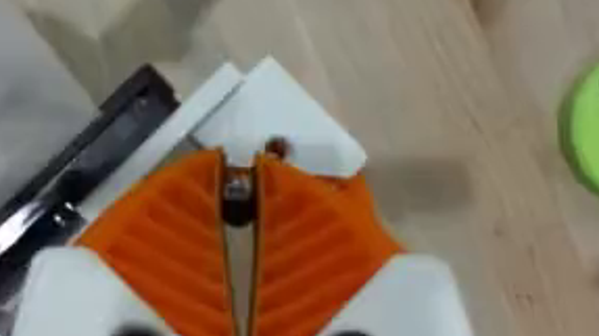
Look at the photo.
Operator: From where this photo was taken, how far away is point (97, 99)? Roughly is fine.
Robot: 43 cm
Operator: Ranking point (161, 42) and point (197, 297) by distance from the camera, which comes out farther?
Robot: point (161, 42)
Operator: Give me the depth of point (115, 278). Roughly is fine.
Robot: 13 cm
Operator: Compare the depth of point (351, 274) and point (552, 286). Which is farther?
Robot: point (552, 286)
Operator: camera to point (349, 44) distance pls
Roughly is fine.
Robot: 44 cm
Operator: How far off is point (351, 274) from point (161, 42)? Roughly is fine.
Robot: 32 cm
